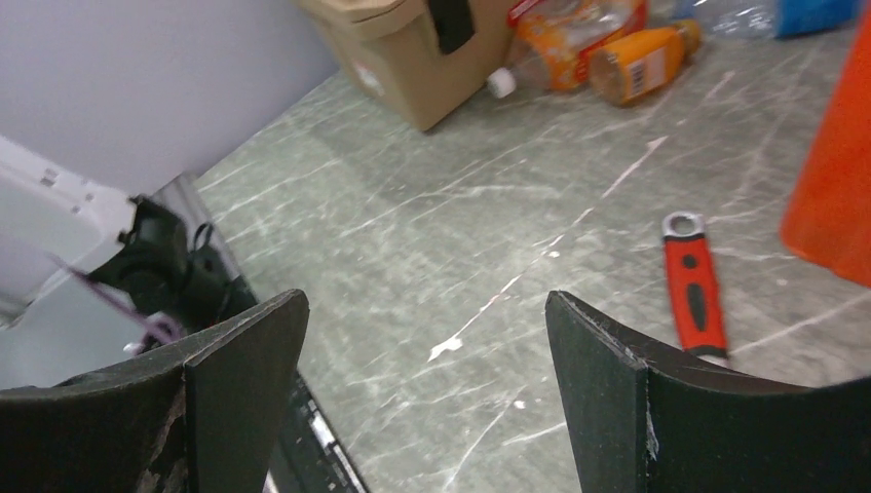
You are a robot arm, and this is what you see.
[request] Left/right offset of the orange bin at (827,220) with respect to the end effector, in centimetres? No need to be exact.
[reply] Right 27 centimetres.
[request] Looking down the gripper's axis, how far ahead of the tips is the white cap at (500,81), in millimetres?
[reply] Roughly 397 millimetres.
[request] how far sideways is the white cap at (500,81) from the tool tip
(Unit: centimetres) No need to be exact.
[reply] Right 7 centimetres.
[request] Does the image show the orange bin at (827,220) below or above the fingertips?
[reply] Above.
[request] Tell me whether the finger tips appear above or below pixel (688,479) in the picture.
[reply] Above.
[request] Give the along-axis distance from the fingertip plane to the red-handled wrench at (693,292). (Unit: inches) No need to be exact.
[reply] Roughly 4 inches.
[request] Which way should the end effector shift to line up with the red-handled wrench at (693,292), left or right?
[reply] Right.
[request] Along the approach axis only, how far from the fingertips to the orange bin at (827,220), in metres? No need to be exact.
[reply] Roughly 0.12 metres.
